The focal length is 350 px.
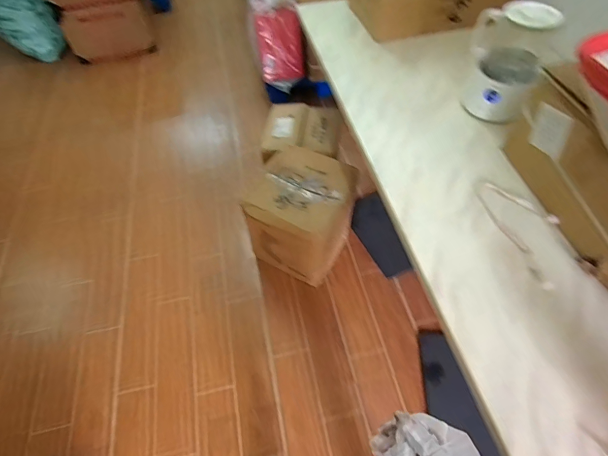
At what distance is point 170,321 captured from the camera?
4.837ft

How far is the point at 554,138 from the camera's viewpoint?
2.544ft

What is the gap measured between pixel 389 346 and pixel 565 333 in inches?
29.93

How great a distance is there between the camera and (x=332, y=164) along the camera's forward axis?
138.7 centimetres

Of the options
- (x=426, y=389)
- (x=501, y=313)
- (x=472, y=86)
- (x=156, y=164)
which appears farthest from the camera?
(x=156, y=164)

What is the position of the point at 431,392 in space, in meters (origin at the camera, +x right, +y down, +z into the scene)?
(0.468, 0.604, 1.299)

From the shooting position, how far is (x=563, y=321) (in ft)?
2.292

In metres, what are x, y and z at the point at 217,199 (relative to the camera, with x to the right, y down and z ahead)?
(-0.439, -0.142, 1.783)

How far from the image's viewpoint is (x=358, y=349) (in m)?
1.381

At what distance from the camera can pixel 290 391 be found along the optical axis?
1299 mm

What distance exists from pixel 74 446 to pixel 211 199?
1.118m

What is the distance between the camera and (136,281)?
5.184 feet

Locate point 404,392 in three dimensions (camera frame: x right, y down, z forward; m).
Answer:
(0.365, 0.600, 1.290)

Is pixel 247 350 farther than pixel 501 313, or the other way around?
pixel 247 350

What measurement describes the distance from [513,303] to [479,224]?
18.8cm

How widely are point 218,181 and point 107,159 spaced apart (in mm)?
747

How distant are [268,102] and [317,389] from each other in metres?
1.666

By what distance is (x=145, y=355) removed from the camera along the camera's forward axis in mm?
1381

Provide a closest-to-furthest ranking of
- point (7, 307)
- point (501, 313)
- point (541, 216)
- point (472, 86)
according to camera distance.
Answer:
1. point (501, 313)
2. point (541, 216)
3. point (472, 86)
4. point (7, 307)

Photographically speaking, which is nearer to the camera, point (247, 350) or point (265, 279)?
point (247, 350)

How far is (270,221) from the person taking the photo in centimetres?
132.5

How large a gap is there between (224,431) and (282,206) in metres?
0.814

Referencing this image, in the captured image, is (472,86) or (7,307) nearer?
(472,86)
